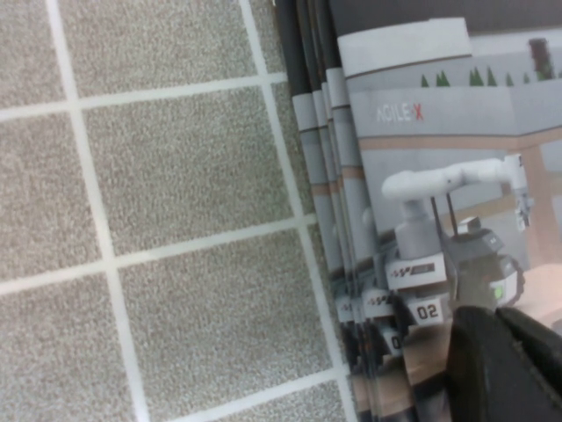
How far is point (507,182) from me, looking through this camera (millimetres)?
Close to 134 mm.
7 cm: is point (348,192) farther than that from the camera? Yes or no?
Yes
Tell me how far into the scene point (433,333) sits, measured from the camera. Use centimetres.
The depth is 12.4 cm.
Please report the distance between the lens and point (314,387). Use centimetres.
Looks like 13.9 cm.
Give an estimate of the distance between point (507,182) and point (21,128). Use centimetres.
Roughly 12.1 cm in a straight line.
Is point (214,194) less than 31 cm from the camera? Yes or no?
Yes
